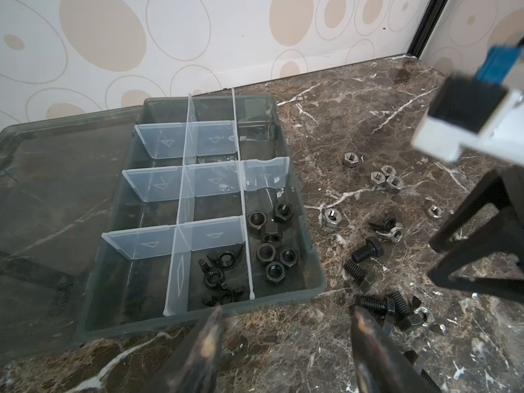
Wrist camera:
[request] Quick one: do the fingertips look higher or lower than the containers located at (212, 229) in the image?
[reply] lower
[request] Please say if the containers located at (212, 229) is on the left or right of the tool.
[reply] left
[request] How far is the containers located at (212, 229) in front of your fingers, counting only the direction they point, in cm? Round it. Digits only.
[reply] 12
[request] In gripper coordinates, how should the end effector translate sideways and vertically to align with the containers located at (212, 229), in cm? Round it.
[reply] left 8, then down 4
